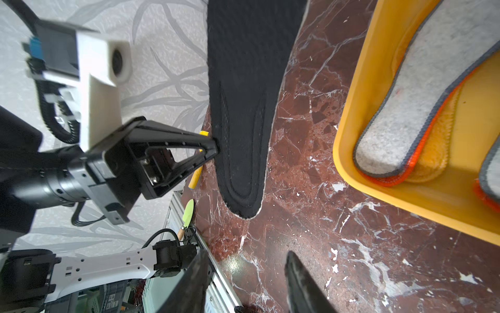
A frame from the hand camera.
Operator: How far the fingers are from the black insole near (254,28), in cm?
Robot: 13.3
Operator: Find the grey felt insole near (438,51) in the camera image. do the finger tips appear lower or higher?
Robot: lower
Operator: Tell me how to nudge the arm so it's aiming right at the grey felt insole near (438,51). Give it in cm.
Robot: right: 23.2 / up: 10.0
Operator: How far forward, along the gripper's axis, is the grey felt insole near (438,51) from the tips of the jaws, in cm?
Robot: 18.1
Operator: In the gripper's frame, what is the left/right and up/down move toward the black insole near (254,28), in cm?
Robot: right: 0.6 / up: 10.7
